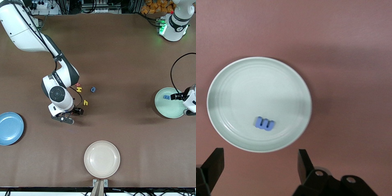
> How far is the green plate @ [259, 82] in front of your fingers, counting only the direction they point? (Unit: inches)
Approx. 6.0 inches.
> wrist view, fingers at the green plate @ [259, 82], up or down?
The answer is up.
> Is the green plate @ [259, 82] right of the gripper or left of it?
I'm going with left.
